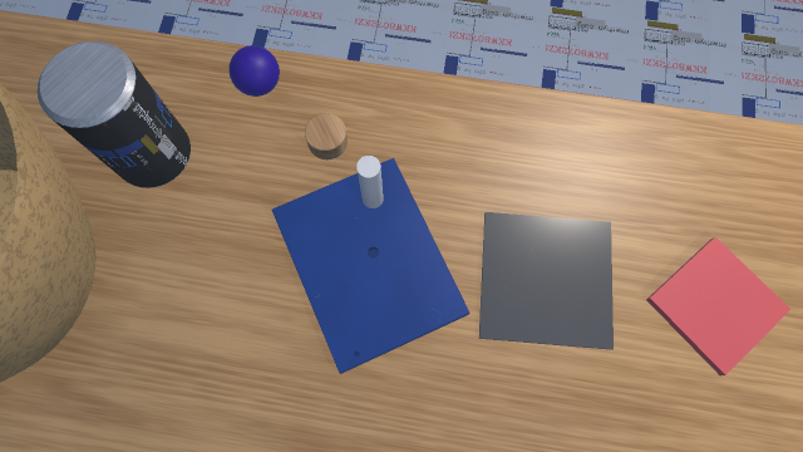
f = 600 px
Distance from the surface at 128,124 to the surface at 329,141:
15 centimeters
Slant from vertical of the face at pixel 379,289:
90 deg
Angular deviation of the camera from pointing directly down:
17 deg
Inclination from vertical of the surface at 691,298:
90 deg
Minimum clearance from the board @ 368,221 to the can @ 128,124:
9 centimeters
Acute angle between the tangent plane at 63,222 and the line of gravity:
10 deg
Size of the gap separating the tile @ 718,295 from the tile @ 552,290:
3 centimeters
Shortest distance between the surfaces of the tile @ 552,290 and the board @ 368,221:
1 centimeter
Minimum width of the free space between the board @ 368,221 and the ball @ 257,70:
10 centimeters
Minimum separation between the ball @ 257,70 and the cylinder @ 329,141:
5 centimeters
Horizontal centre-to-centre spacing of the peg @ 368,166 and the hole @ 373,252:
5 centimeters
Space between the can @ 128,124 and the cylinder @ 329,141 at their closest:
10 centimeters
